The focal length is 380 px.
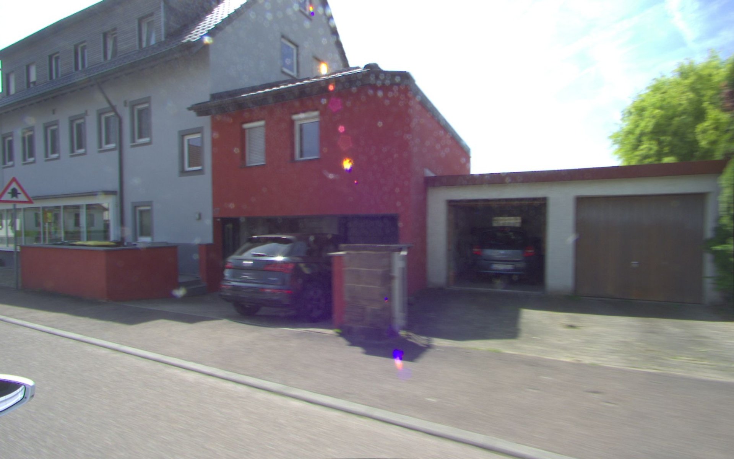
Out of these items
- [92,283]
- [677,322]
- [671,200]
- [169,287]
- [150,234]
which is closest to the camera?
[677,322]

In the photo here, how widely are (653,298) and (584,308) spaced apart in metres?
1.73

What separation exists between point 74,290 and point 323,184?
6615 millimetres

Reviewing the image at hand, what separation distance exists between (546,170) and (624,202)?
5.64 feet

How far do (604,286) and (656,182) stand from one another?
2.24m

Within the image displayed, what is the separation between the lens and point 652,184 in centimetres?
749

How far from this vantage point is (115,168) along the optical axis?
13.2m

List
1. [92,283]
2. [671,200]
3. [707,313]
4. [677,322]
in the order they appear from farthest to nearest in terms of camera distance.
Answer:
[92,283] > [671,200] > [707,313] > [677,322]

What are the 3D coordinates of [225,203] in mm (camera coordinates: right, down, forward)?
(-4090, -917, 10802)

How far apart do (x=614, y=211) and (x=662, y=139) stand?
5.70 m

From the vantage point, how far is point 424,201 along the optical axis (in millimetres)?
9050

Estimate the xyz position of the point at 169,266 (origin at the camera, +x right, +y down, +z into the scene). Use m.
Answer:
(-5.20, 0.74, 9.86)

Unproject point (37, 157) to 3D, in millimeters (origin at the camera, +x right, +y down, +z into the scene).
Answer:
(-13958, -3225, 15881)

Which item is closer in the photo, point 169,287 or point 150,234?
point 169,287

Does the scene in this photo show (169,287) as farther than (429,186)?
Yes

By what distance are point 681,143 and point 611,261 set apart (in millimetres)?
6224

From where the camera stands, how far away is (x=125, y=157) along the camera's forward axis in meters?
13.0

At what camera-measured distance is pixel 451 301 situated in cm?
793

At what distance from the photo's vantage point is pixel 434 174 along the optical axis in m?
9.81

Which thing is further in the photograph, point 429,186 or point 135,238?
point 135,238

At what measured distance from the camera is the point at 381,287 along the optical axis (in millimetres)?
5077

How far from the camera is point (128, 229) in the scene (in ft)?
42.5

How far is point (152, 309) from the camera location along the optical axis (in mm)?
7536
